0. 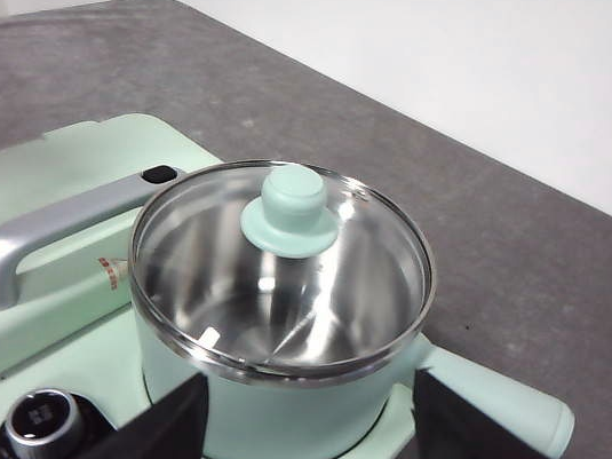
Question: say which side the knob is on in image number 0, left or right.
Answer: left

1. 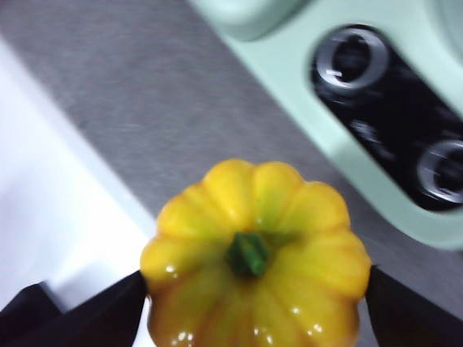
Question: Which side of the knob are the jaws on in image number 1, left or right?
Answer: left

